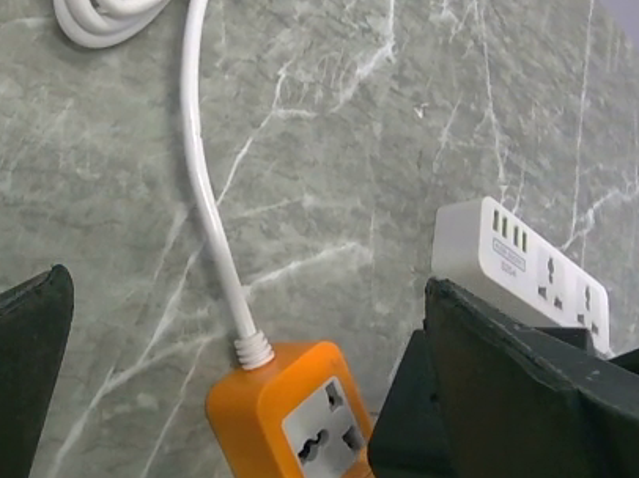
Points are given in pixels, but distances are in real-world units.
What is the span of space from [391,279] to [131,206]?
0.152 m

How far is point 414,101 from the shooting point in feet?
1.238

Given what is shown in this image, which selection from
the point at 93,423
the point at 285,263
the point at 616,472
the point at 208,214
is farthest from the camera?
the point at 285,263

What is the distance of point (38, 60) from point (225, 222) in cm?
9.6

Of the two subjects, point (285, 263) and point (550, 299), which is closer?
point (285, 263)

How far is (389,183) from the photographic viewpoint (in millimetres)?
344

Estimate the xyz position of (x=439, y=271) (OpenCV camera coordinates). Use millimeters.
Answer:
(67, 18, 354)

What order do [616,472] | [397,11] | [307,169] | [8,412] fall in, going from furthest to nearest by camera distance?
[397,11] → [307,169] → [8,412] → [616,472]

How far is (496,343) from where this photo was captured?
0.106 m

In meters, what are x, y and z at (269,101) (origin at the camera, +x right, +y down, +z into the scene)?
(-0.024, -0.065, 0.289)

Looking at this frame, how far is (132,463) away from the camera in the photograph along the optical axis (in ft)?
0.691

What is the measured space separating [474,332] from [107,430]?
0.468ft

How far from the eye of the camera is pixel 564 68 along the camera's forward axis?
558 millimetres

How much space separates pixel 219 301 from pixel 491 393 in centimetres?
15.7

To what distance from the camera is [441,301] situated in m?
0.139

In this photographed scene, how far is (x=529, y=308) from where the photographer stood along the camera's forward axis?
37.0 centimetres

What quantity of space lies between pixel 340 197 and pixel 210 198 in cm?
8.7

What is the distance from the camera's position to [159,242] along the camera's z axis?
0.233m

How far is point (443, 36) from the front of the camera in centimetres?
41.5

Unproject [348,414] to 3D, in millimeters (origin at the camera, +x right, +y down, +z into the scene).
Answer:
(11, 69, 247)

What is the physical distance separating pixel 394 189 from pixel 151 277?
0.530ft

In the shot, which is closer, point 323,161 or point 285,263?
point 285,263

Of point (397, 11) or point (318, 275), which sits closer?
point (318, 275)
